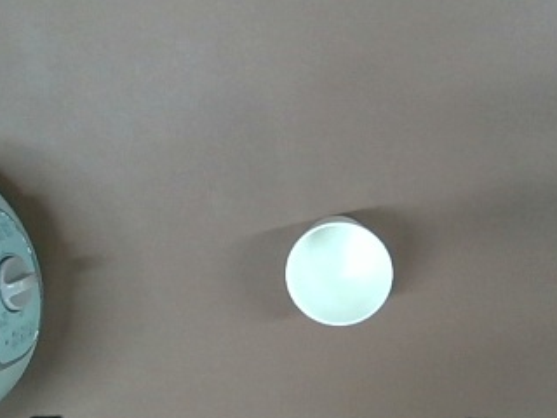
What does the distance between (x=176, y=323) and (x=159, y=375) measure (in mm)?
51

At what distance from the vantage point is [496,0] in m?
0.53

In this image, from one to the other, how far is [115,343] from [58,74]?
0.23 metres

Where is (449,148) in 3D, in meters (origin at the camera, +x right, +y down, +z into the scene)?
(0.141, -0.049, 0.547)

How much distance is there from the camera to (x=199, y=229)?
57.2cm

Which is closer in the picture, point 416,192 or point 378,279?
point 378,279

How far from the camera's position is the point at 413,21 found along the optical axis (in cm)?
53.2

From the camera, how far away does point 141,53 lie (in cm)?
55.0

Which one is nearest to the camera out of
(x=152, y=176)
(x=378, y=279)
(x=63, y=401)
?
(x=378, y=279)

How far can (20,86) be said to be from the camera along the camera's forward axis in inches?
22.09

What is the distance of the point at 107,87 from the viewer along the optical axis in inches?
21.92

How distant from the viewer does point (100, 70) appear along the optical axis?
0.56 m

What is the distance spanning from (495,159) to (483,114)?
3.9 cm

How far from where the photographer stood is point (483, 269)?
0.56 m

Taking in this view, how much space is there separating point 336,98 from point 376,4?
81 mm

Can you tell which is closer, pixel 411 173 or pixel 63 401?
pixel 411 173

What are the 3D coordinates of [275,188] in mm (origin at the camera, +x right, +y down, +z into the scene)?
(-2, -17, 562)

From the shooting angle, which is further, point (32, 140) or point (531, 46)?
point (32, 140)

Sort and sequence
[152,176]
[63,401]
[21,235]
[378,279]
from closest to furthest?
[378,279]
[21,235]
[152,176]
[63,401]

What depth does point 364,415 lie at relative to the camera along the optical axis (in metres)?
0.59

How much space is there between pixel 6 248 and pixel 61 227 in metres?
0.08

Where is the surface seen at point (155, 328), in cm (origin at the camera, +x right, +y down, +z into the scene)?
(-10.6, 10.3, 59.0)

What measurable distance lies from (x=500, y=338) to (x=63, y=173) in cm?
39.6
